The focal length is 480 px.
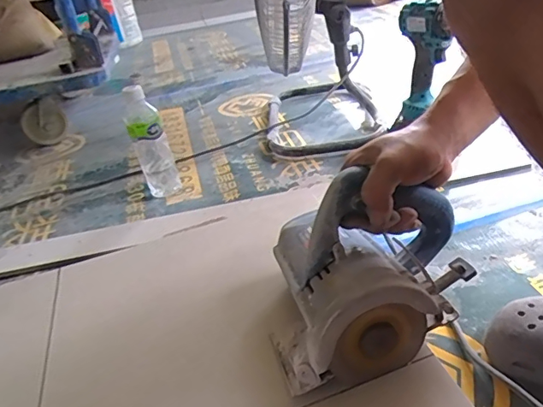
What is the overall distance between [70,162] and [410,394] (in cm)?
97.2

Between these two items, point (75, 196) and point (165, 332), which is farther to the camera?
point (75, 196)

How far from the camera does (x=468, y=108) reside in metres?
0.428

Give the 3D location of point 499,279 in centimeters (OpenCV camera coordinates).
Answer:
(29.2, 9.7, 58.2)

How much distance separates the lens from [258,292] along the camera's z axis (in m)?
0.574

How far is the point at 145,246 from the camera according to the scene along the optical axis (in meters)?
0.700

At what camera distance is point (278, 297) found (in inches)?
21.92

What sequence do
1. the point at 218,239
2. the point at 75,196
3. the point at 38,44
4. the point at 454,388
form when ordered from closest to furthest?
1. the point at 454,388
2. the point at 218,239
3. the point at 75,196
4. the point at 38,44

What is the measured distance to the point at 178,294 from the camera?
59.6 centimetres

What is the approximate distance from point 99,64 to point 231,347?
0.940m

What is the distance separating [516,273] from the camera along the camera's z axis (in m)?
0.586

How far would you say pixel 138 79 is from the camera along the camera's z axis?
1.697m

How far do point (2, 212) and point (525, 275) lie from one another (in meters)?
0.929

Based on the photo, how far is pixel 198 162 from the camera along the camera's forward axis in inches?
41.39

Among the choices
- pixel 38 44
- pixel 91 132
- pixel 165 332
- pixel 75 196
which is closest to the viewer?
pixel 165 332

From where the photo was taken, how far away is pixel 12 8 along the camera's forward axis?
143.6 cm

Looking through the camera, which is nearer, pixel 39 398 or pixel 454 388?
pixel 454 388

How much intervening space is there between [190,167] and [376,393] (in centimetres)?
71.1

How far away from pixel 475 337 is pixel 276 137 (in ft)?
2.075

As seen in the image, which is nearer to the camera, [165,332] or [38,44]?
[165,332]

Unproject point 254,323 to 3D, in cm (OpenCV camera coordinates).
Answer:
(-1.7, 13.2, 53.2)

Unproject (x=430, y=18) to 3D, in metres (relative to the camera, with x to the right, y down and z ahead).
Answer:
(0.258, -0.298, 0.770)

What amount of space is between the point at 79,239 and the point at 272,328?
44.7 cm
